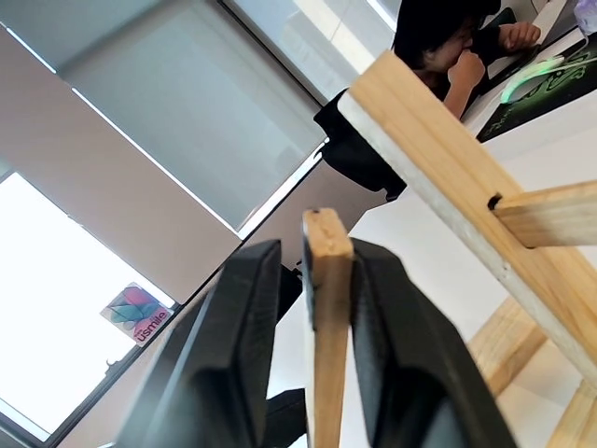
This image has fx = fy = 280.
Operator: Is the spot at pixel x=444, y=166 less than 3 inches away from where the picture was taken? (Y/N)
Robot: N.
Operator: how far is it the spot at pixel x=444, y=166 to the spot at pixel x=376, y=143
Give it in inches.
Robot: 1.4 inches.
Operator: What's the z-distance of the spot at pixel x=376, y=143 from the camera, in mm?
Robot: 146 millimetres.
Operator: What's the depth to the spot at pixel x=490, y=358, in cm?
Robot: 21.4 centimetres.
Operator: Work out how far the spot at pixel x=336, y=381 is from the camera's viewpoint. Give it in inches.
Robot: 3.9 inches.
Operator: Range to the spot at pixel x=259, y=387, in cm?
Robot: 7.1 centimetres.
